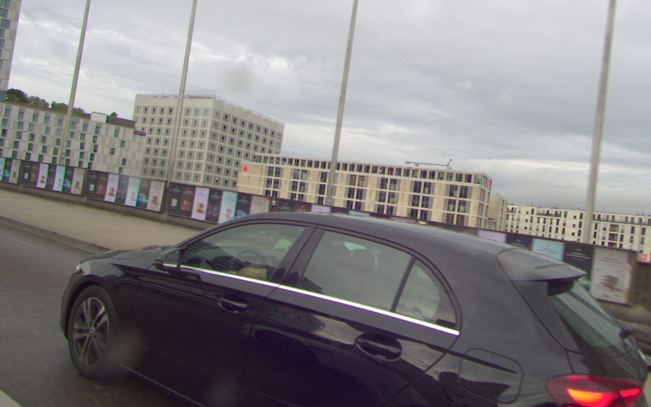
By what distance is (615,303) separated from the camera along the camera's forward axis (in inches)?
283

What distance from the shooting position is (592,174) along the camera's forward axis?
789cm

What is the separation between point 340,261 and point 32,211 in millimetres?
12201

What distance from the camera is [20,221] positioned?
10.9 m

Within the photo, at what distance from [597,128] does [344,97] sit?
569 centimetres

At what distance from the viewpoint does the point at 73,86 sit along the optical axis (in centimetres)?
1742

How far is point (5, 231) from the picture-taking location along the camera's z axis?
10.3 meters

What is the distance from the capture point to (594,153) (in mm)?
7877

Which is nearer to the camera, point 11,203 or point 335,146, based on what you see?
point 335,146

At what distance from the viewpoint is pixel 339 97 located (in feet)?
35.9

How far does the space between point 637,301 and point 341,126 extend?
23.4 ft

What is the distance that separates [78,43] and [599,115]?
17.2 m

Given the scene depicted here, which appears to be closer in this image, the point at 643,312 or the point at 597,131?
the point at 643,312

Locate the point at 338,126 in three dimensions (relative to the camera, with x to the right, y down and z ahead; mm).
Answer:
(361, -1823, 11054)

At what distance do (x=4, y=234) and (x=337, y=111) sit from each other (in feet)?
24.1

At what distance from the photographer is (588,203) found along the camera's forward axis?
25.9 ft

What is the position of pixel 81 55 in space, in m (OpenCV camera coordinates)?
(-8.82, -5.19, 17.46)

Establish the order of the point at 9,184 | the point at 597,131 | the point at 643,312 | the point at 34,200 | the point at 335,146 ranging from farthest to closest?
the point at 9,184
the point at 34,200
the point at 335,146
the point at 597,131
the point at 643,312

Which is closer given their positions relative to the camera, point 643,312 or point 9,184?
point 643,312

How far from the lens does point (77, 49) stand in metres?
17.3

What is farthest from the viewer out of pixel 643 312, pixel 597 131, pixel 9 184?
pixel 9 184

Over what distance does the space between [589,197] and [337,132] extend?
18.9 ft

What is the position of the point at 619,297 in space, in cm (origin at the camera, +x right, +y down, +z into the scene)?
(500, 153, 718)
